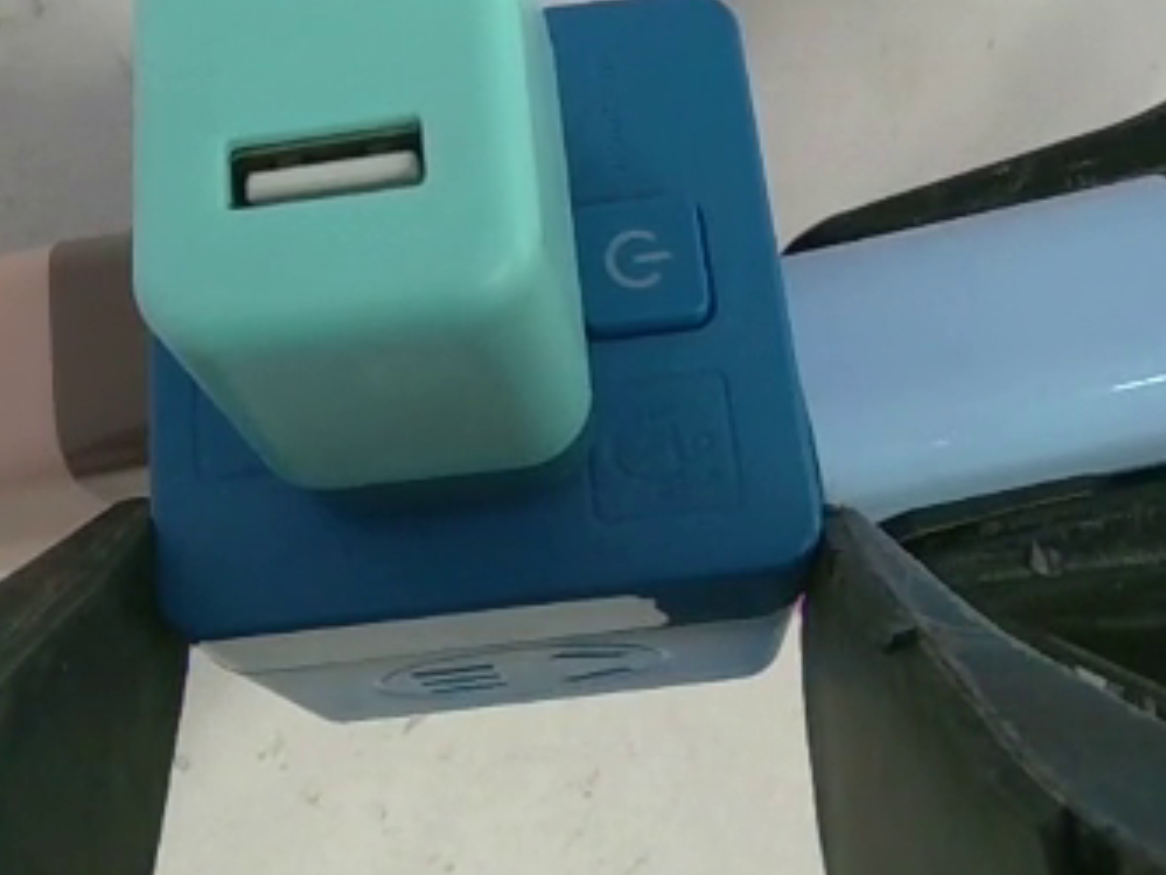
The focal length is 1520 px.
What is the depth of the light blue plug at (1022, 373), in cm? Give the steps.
Physical span ≈ 2.8 cm
Edge pixels: (989, 215), (1046, 481)
Apparent span = √((1046 - 989)² + (481 - 215)²) = 272 px
Distance from the camera = focal length × physical span / apparent span = 1520 × 2.8 / 272 = 15.6 cm
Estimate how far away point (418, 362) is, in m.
0.10
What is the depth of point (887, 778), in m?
0.10
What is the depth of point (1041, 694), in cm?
9.4
